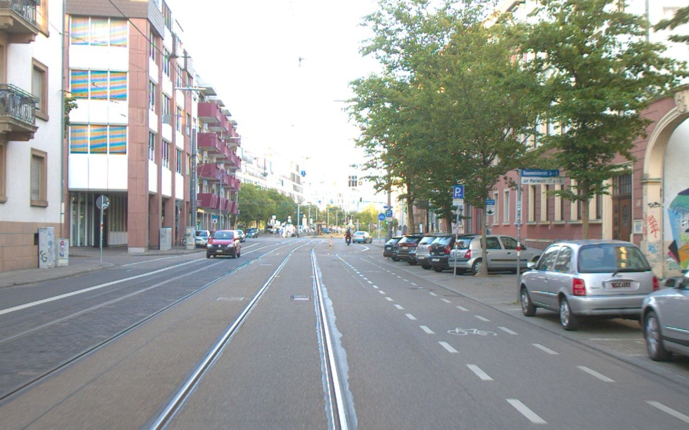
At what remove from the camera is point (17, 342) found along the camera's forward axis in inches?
430

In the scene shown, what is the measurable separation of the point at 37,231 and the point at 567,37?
21297mm

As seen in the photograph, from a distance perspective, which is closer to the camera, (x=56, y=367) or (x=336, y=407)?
(x=336, y=407)

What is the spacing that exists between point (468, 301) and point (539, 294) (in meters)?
4.08

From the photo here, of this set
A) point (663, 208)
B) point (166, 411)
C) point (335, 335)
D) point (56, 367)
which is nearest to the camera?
point (166, 411)

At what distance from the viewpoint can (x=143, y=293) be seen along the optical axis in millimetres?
19160

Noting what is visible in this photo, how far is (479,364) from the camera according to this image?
9.50 meters

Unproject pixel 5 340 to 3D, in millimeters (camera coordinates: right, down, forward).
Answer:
(-4789, 1693, 11136)

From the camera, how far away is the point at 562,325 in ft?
43.9

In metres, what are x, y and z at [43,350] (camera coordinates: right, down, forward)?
(-3.83, 1.64, 10.04)

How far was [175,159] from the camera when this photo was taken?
6319 centimetres

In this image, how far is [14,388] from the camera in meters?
7.73

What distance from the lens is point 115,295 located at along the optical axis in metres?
18.8

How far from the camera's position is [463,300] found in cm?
1884

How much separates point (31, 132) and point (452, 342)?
20107 millimetres

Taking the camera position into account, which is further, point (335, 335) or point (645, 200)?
point (645, 200)

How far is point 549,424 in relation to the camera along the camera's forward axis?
6411 millimetres

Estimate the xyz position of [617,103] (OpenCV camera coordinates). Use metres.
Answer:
(5.33, -2.08, 15.68)

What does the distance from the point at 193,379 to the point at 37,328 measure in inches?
211

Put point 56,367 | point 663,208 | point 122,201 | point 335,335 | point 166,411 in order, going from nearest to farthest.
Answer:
point 166,411 → point 56,367 → point 335,335 → point 663,208 → point 122,201

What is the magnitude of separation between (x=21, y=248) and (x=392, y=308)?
1725cm

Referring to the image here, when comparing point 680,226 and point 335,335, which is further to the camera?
point 680,226

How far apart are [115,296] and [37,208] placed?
13.4m
